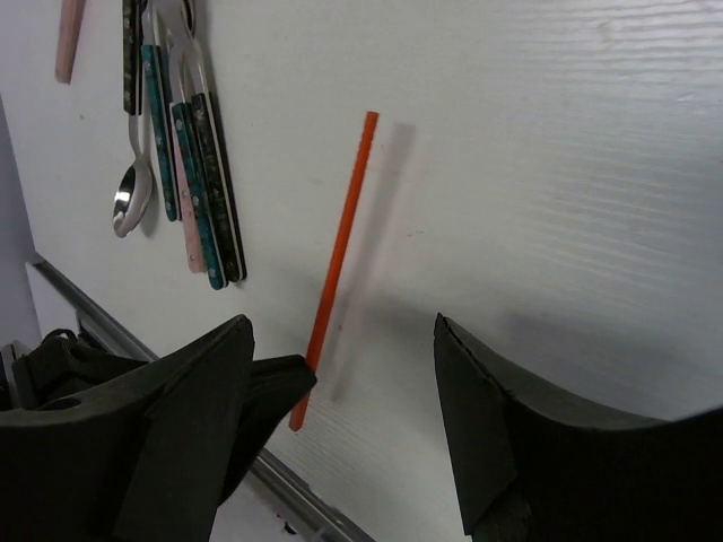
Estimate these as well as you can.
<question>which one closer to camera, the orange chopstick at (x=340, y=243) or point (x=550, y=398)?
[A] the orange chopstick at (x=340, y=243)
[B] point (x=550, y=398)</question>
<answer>[B]</answer>
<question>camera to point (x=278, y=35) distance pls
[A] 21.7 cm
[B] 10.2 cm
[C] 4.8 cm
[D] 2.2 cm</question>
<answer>[A]</answer>
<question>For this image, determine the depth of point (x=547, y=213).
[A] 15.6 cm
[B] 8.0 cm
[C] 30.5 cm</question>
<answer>[A]</answer>
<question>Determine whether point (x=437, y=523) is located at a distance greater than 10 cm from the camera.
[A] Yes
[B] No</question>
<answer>[A]</answer>
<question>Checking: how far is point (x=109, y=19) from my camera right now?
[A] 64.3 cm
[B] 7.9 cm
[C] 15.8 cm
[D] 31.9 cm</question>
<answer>[D]</answer>
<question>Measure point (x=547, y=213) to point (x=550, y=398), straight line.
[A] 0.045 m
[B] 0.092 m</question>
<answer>[B]</answer>
